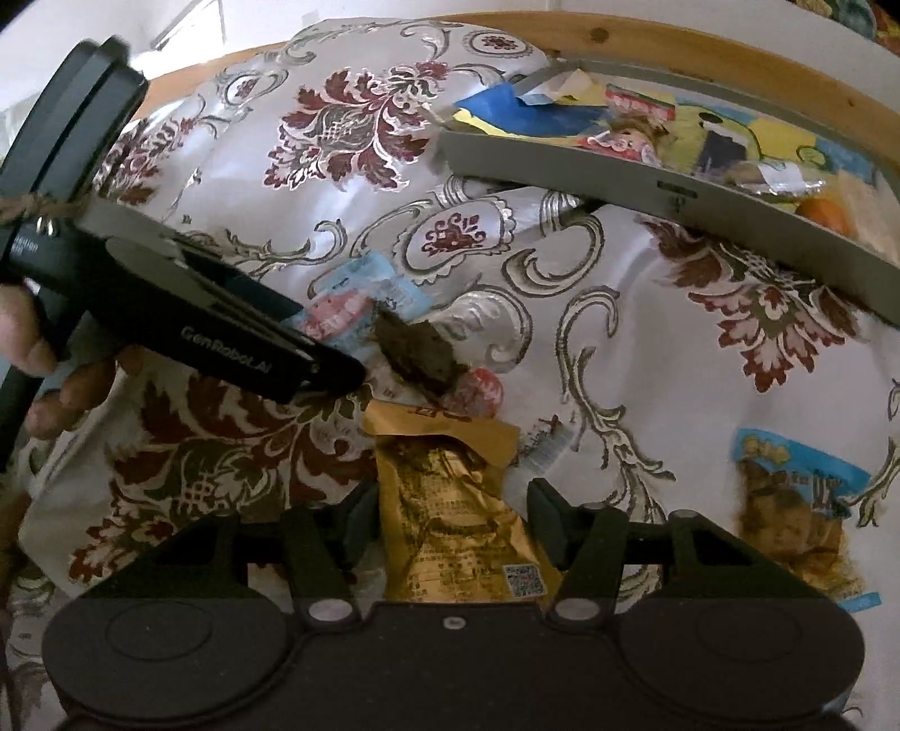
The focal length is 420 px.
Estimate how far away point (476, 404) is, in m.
0.188
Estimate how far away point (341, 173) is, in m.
0.294
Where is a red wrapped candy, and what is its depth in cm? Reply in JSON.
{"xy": [478, 391], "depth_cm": 19.1}
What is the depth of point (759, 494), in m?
0.137
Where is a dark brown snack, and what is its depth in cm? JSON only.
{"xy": [419, 352], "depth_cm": 20.2}
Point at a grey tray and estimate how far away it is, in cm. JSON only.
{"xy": [618, 174], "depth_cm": 20.4}
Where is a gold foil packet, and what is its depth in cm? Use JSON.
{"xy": [456, 528], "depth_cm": 12.4}
